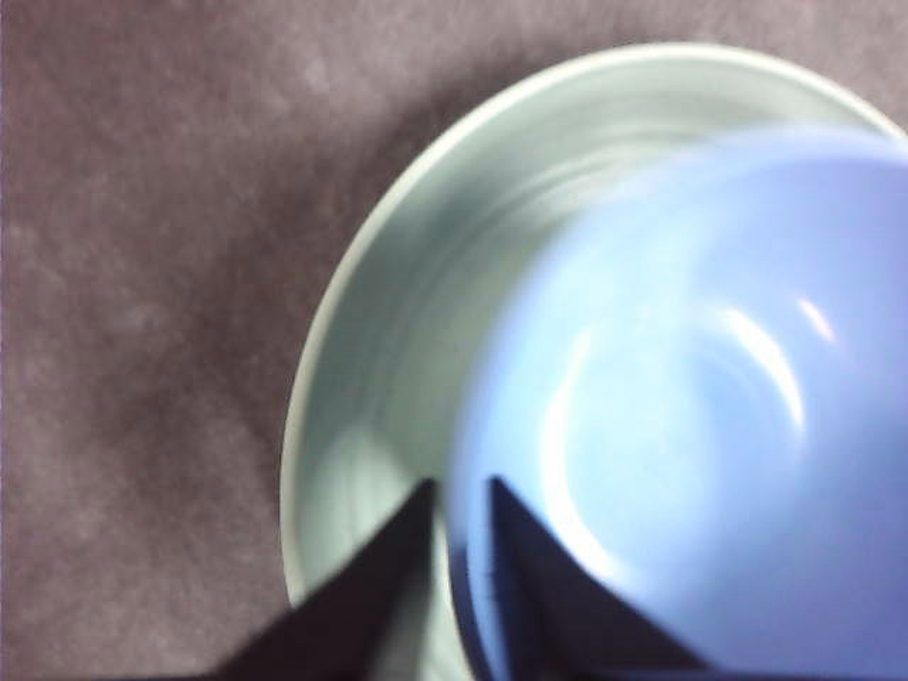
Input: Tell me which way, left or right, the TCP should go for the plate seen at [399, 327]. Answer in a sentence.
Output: To center on the plate seen at [399, 327], the arm must translate left.
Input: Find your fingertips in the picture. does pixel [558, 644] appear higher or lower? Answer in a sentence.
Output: In the picture, pixel [558, 644] appears lower than the fingertips.
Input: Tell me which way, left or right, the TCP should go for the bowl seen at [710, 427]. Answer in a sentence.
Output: To center on the bowl seen at [710, 427], the arm must translate right.
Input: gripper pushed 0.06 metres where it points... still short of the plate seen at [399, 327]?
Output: No.
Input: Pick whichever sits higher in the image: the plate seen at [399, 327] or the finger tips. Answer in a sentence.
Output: In the image, the plate seen at [399, 327] appears higher than the finger tips.
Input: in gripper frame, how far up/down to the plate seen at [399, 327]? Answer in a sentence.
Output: The up/down move of the end effector in its own frame that lines it up with the plate seen at [399, 327] is 2 centimetres up.
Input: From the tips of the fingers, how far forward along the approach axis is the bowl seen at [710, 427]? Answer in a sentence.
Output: Ignoring sideways offset, the bowl seen at [710, 427] is ahead of the fingertips along the gripper's pointing direction by 3 centimetres.
